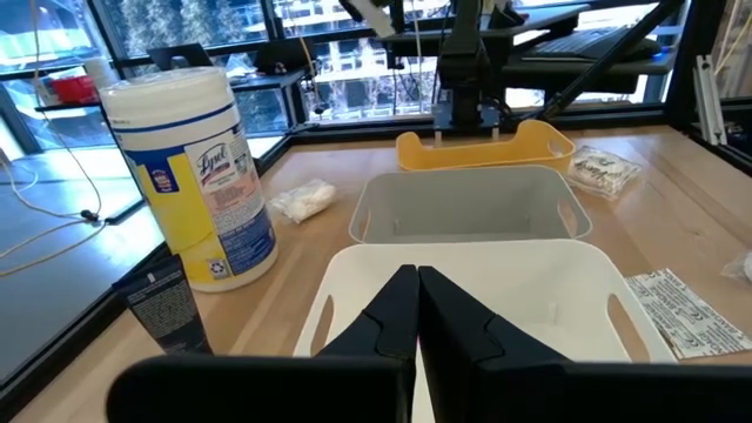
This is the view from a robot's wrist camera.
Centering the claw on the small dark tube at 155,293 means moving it 17.4 cm left and 9.3 cm down.
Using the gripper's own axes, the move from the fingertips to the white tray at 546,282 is 11.7 cm right, 9.2 cm down and 15.9 cm forward.
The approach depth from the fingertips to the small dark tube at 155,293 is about 14.3 cm.
